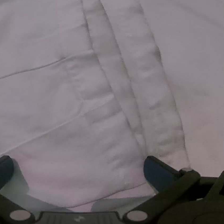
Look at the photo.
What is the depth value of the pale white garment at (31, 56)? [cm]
14.5 cm

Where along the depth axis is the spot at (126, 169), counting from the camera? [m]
0.134 m

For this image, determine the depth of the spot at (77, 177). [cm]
12.8 cm

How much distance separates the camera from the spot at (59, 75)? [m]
0.144 m

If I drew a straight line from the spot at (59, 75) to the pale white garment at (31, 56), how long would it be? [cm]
3.0 cm

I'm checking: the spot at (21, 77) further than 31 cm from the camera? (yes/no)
no

